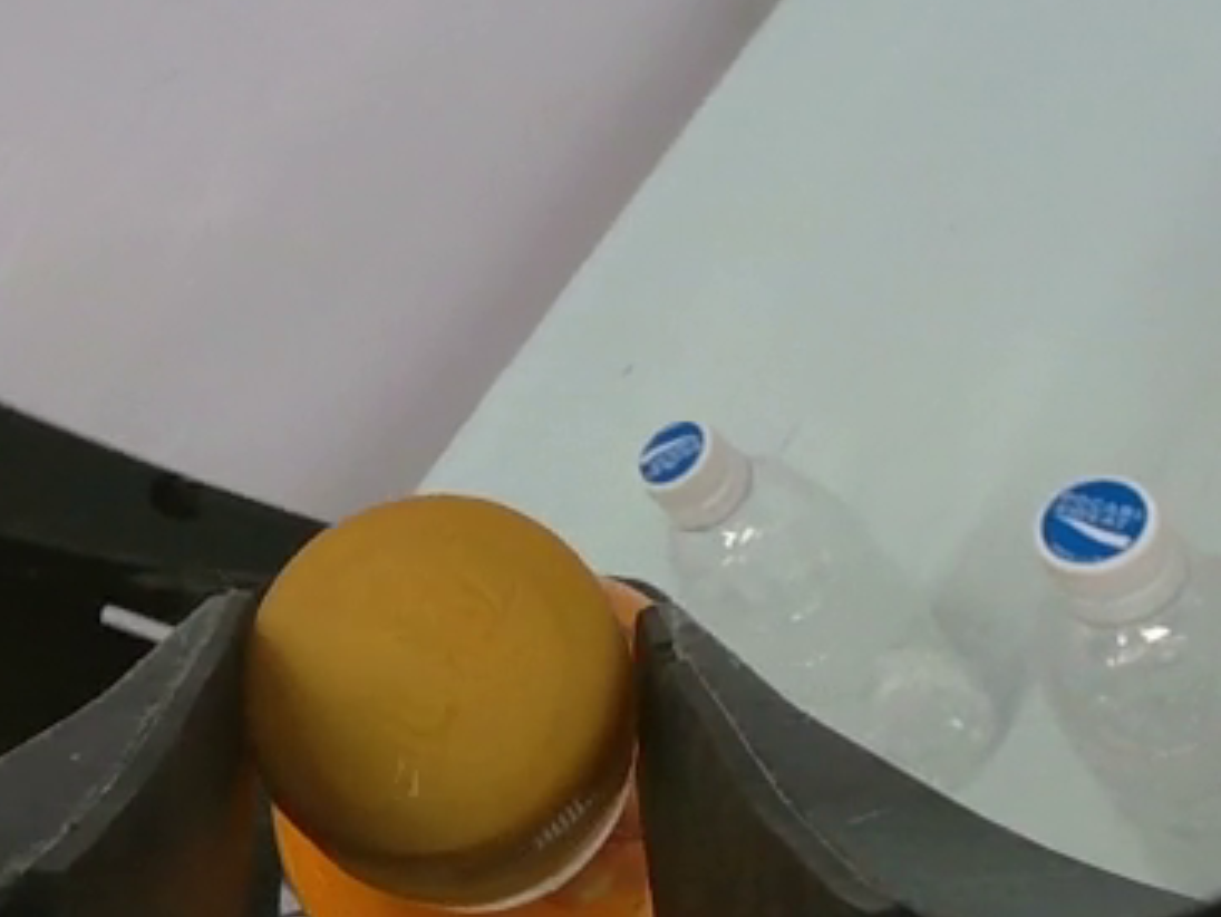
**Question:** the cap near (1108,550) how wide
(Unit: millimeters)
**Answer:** 28 millimeters

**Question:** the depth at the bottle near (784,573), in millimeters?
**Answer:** 438 millimeters

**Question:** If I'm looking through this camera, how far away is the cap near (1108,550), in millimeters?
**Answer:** 308 millimeters

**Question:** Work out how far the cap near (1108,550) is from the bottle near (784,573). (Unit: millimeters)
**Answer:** 138 millimeters

